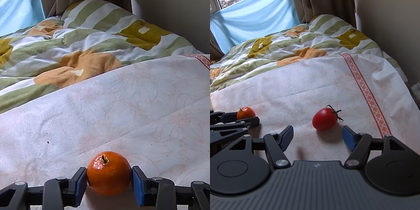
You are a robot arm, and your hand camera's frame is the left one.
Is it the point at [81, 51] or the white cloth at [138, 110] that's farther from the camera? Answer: point at [81, 51]
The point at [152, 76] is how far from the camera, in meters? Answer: 0.267
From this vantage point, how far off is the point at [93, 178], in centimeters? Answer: 13.1
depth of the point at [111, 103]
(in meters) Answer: 0.232
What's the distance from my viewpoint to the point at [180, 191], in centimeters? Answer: 8.9
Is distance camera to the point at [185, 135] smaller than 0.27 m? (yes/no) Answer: Yes.
